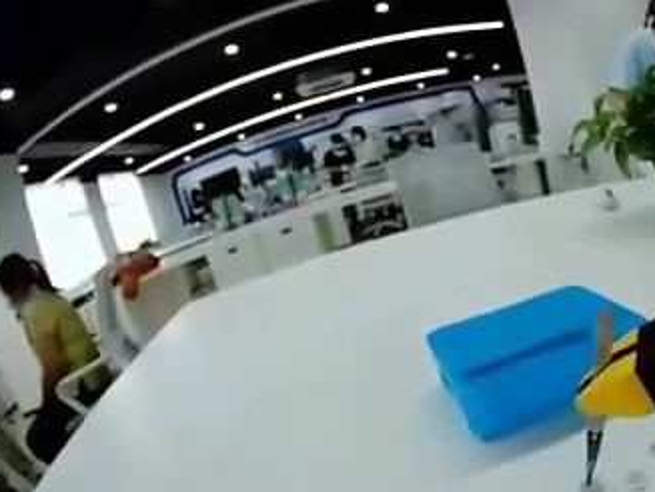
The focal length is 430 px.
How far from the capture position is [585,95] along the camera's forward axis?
2.75 metres

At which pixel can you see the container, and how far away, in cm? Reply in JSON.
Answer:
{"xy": [537, 359], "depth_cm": 35.0}

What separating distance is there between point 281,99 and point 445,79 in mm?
2206

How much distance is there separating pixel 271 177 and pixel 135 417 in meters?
5.13

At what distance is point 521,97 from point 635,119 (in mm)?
4439

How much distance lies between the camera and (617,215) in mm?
732

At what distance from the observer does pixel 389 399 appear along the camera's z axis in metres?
0.38

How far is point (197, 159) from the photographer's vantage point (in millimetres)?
5628

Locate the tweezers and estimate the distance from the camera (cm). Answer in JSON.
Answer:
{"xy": [593, 459], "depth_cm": 18.5}

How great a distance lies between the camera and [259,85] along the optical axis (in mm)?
5211

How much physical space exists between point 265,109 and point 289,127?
0.45 m

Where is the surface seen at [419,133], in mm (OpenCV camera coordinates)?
(1102, -1462, 5181)

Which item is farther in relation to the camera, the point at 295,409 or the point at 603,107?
the point at 603,107

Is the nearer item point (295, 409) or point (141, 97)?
point (295, 409)

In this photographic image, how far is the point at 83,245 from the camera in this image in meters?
4.94

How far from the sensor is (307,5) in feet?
11.40

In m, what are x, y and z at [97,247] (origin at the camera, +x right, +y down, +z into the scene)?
(-3.171, -0.133, 5.198)

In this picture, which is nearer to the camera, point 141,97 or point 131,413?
point 131,413

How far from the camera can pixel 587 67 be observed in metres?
2.62
